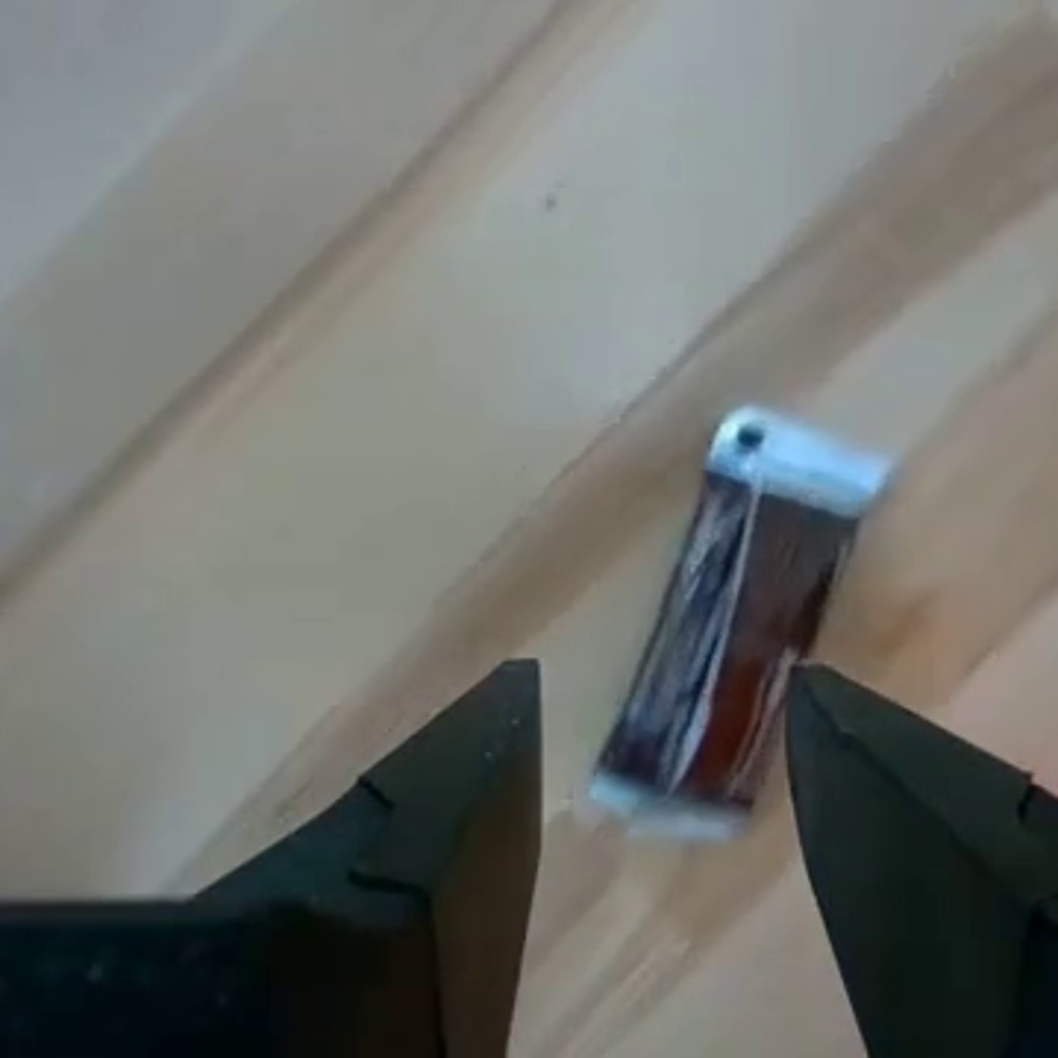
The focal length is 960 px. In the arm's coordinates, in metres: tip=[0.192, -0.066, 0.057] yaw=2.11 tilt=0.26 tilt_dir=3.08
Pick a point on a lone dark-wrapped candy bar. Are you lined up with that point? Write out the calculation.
Lone dark-wrapped candy bar: pixel (736, 648)
Spot straight below the gripper: (584, 595)
Error right in the image ≈ 0.025 m
Error up in the image ≈ -0.007 m
Image right, in the arm's axes = (cos(yaw), sin(yaw)) = (cos(2.11), sin(2.11)) = (-0.513, 0.858)
Image up, in the arm's axes = (-sin(yaw), cos(yaw)) = (-0.858, -0.513)
Move = error right × image right + error up × image up = 0.025 × (-0.513, 0.858) + (-0.007) × (-0.858, -0.513) = (-0.007, 0.025) m
Goal = tip + move = (0.192, -0.066) + (-0.007, 0.025) = (0.185, -0.041) m
Length of the move = √((-0.007)² + 0.025²) = 0.026 m
Lined up (within 0.02 m)? 0.026 ≥ 0.02, so no
